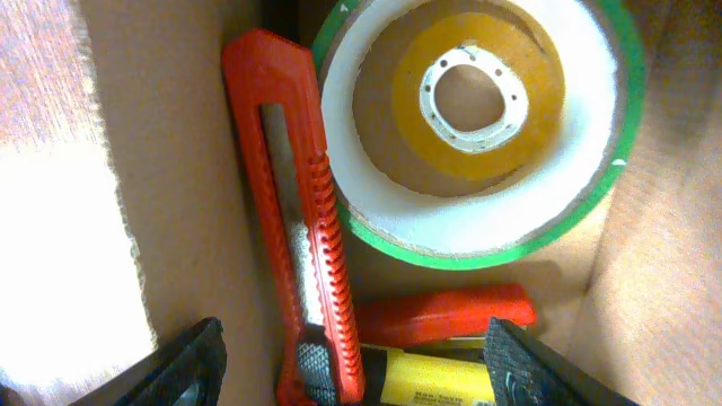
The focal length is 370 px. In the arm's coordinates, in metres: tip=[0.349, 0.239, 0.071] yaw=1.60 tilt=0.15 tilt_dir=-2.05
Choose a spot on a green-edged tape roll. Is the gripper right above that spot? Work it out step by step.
Green-edged tape roll: at (351, 144)
Spot straight below the gripper: (379, 229)
Offset right in the image ≈ -0.010 m
Offset up in the image ≈ 0.037 m
Image right, in the arm's axes = (cos(yaw), sin(yaw)) = (cos(1.60), sin(1.60)) = (-0.029, 1.000)
Image up, in the arm's axes = (-sin(yaw), cos(yaw)) = (-1.000, -0.029)
Move = offset right × image right + offset up × image up = -0.010 × (-0.029, 1.000) + 0.037 × (-1.000, -0.029) = (-0.037, -0.011) m
New position = tip + move = (0.349, 0.239) + (-0.037, -0.011) = (0.312, 0.228) m
Distance to move = √((-0.037)² + (-0.011)²) = 0.039 m
Lined up (within 0.02 m)? 0.039 ≥ 0.02, so no
